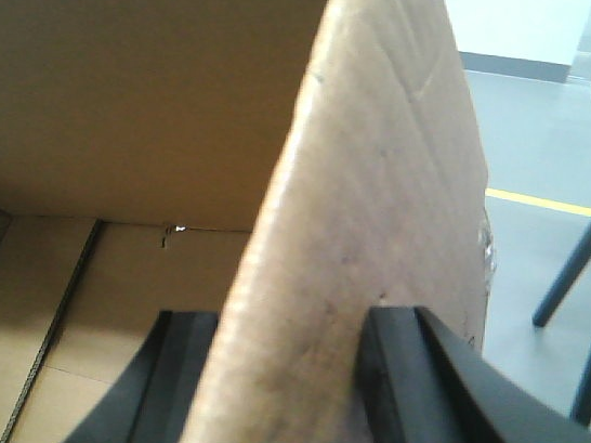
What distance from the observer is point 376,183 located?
0.383 ft

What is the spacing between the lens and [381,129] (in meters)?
0.117

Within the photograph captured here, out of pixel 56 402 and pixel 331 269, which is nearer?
pixel 331 269

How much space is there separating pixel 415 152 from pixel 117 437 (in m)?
0.096

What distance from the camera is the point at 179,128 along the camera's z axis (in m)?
0.275

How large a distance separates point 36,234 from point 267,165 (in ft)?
0.807

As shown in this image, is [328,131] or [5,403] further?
[5,403]

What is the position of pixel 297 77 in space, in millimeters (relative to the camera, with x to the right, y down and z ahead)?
(1, -58, 215)

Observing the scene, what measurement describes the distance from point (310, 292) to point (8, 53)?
212 mm

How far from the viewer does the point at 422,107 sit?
0.462ft

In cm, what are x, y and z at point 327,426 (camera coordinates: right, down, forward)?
(0.6, 3.8, 10.2)

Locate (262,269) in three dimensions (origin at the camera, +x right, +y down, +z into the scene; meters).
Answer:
(-0.005, 0.007, 0.084)

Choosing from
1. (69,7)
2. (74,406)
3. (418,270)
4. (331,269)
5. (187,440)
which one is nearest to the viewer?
(187,440)

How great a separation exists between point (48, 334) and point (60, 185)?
110mm

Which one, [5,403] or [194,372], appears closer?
[194,372]

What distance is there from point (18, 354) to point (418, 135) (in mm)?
362

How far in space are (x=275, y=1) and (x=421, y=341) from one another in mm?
124

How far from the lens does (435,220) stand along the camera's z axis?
16.1 cm

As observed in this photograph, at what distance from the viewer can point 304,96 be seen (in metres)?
0.097

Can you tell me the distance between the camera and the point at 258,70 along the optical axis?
0.214 meters

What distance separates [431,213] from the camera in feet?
0.516

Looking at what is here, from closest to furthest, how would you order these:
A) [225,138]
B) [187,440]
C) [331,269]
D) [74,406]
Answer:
[187,440] → [331,269] → [225,138] → [74,406]

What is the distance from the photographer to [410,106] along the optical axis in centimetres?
13.3
